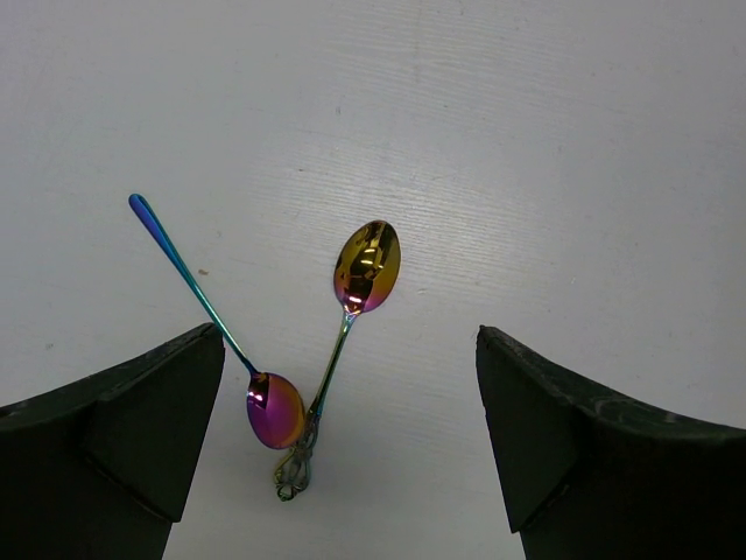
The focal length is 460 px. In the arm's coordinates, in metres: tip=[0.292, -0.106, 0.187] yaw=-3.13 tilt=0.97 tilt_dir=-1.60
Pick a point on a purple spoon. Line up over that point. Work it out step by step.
Purple spoon: pixel (276, 408)
Going straight down, the gripper lands at: (342, 329)
Error right in the image: about -0.044 m
Error up in the image: about -0.052 m
Image right, in the arm's axes = (cos(yaw), sin(yaw)) = (cos(-3.13), sin(-3.13)) = (-1.000, -0.012)
Image up, in the arm's axes = (-sin(yaw), cos(yaw)) = (0.012, -1.000)
Move = error right * image right + error up * image up = -0.044 * (-1.000, -0.012) + (-0.052) * (0.012, -1.000) = (0.043, 0.053) m
Goal = tip + move = (0.292, -0.106) + (0.043, 0.053) = (0.335, -0.053) m
Distance to move = sqrt(0.043^2 + 0.053^2) = 0.068 m
Lined up before the move (within 0.02 m)? 0.068 >= 0.02, so no
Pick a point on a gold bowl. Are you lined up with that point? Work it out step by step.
Gold bowl: pixel (367, 266)
Going straight down, the gripper lands at: (342, 329)
Error right in the image: about 0.015 m
Error up in the image: about 0.042 m
Image right, in the arm's axes = (cos(yaw), sin(yaw)) = (cos(-3.13), sin(-3.13)) = (-1.000, -0.012)
Image up, in the arm's axes = (-sin(yaw), cos(yaw)) = (0.012, -1.000)
Move = error right * image right + error up * image up = 0.015 * (-1.000, -0.012) + 0.042 * (0.012, -1.000) = (-0.014, -0.042) m
Goal = tip + move = (0.292, -0.106) + (-0.014, -0.042) = (0.278, -0.148) m
Distance to move = sqrt((-0.014)^2 + (-0.042)^2) = 0.044 m
Lined up (within 0.02 m)? 0.044 >= 0.02, so no
